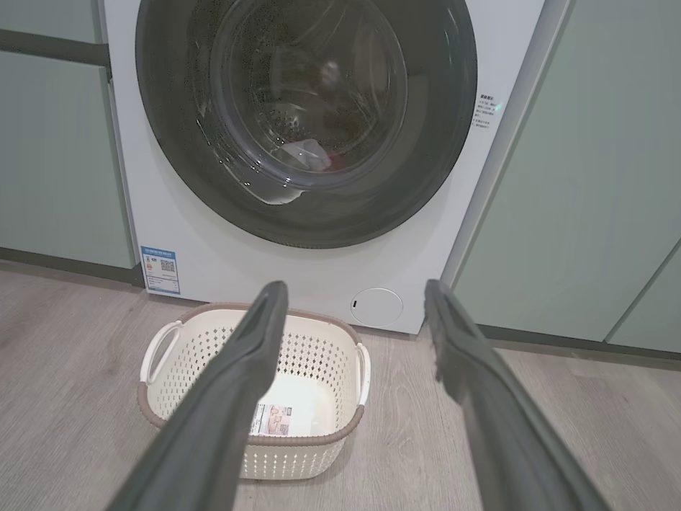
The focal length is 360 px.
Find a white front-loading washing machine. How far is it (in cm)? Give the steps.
Location: (309, 109)
Endpoints: (124, 166), (481, 166)
Apparent size = 481 - 124 = 357 px
Physical size: about 60.8 cm
Distance = focal length * physical size / apparent size = 360 * 60.8 / 357 = 61.3 cm
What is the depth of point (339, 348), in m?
0.617
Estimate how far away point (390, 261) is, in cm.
69.7
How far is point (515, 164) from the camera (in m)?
0.594
